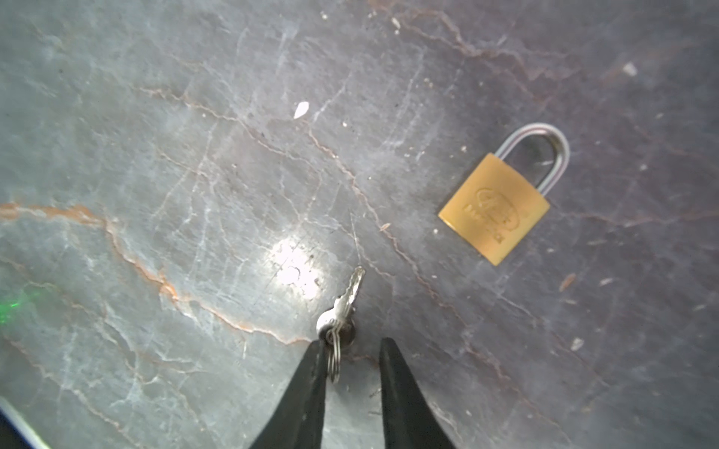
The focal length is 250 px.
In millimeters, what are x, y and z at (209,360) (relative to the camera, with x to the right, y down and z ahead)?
(-62, 59, 108)

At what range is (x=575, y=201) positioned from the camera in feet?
0.28

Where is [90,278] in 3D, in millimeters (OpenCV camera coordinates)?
(-117, 27, 112)

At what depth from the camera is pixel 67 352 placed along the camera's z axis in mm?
118

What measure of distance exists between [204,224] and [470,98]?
0.11 metres

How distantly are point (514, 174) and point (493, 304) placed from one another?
0.04 meters

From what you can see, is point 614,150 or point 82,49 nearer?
point 614,150

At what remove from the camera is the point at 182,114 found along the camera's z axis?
0.326ft

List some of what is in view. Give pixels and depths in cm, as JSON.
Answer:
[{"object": "grey stone-patterned table", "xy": [175, 155], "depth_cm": 10.1}, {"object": "key", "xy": [345, 299], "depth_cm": 9.8}, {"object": "brass padlock", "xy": [494, 210], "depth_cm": 7.8}]

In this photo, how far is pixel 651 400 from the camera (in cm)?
8.8

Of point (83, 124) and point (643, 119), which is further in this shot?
point (83, 124)

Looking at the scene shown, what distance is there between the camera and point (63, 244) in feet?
0.37

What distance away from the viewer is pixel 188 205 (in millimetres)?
103

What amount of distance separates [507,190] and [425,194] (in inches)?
0.99

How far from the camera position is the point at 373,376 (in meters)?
0.10

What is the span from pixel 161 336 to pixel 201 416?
0.04 m

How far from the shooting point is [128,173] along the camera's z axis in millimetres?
105
